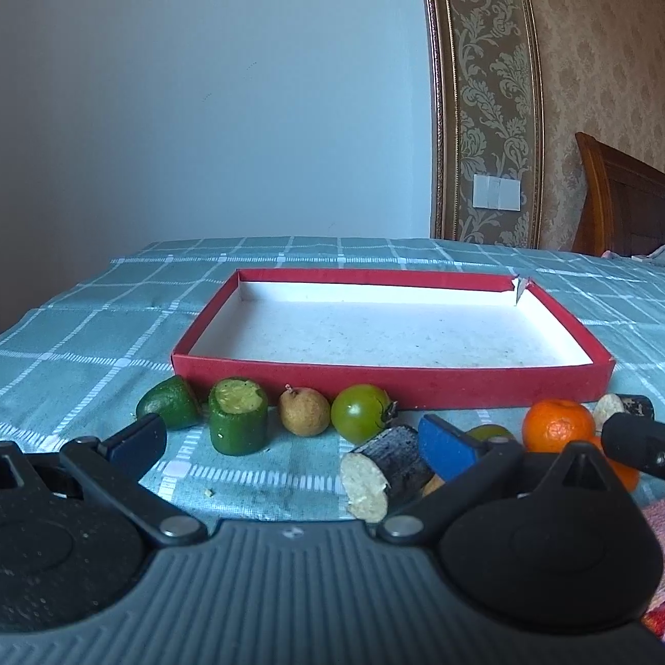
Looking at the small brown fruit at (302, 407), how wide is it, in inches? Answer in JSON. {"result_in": 1.1}
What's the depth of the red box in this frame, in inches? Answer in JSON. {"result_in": 11.2}
